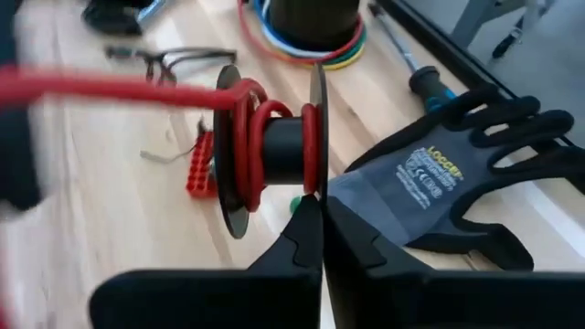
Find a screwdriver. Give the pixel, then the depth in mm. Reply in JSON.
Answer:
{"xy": [430, 82], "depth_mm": 298}

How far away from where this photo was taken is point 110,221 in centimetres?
23.7

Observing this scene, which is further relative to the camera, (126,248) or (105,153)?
(105,153)

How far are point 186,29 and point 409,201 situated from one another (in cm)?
32.8

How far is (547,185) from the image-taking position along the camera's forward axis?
27.4 cm

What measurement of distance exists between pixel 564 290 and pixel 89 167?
1.017 ft

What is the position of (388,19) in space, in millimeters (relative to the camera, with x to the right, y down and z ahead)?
(129, -190, 393)

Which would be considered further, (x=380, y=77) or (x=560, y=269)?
(x=380, y=77)

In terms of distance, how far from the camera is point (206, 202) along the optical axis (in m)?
0.249

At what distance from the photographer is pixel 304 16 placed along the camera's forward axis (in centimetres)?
31.2

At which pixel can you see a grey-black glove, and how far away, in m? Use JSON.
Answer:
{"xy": [439, 174], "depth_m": 0.242}

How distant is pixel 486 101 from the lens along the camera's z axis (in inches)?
10.13

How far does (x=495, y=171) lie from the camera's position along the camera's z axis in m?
0.233

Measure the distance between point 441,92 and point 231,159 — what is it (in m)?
0.258

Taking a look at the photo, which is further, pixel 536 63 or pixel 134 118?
pixel 536 63

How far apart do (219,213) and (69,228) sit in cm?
11.8

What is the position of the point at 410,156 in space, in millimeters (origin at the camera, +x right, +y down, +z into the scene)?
(102, -5, 252)

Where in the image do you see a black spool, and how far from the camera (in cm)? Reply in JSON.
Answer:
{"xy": [273, 150], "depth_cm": 10.8}

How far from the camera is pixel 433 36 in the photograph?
356 mm

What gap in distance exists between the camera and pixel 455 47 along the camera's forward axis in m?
0.345
